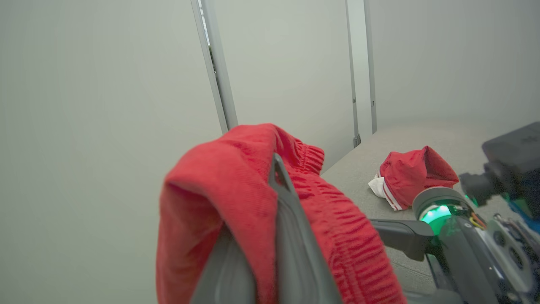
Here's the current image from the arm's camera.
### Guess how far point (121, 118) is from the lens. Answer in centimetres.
49.8 centimetres

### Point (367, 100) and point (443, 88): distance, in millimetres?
431 millimetres

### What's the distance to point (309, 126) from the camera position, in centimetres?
110.6 centimetres

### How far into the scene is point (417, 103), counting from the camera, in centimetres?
122.9 centimetres

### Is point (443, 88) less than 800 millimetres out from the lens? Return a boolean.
False

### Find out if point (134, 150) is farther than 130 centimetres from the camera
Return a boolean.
False

